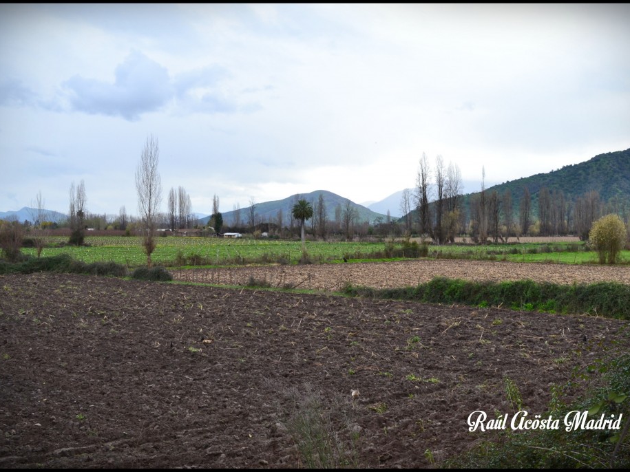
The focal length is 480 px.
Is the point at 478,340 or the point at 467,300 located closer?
the point at 478,340

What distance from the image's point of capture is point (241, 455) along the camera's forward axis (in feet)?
16.2

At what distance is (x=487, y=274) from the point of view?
77.7 ft

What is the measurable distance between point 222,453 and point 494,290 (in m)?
11.9

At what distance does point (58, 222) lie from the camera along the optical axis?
76950mm

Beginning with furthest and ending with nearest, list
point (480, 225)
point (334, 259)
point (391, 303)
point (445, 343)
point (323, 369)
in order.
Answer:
1. point (480, 225)
2. point (334, 259)
3. point (391, 303)
4. point (445, 343)
5. point (323, 369)

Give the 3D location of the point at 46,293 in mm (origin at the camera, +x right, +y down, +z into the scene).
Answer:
(-8586, 1844, 15462)

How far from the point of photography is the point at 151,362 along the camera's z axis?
8653mm

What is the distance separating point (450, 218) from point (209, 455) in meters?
59.9

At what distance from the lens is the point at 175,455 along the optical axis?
490 centimetres

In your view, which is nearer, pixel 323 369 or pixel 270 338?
pixel 323 369

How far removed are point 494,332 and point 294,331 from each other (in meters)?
4.56

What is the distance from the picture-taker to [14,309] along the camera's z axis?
41.0ft

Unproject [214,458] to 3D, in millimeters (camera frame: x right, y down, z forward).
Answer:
(-1014, 2252, 4849)

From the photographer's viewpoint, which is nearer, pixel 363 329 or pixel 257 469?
pixel 257 469

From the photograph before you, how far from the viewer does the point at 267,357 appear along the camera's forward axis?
9.03 m

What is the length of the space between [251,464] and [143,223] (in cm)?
2348

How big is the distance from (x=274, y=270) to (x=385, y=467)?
71.7 ft

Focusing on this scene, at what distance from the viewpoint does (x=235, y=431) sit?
5.65 meters

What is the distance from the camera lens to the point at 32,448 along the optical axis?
501cm

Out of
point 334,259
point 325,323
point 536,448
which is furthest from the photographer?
point 334,259

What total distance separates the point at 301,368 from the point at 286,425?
2.67 metres

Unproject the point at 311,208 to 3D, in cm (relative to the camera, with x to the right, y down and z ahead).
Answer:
(-46, -382, 6740)
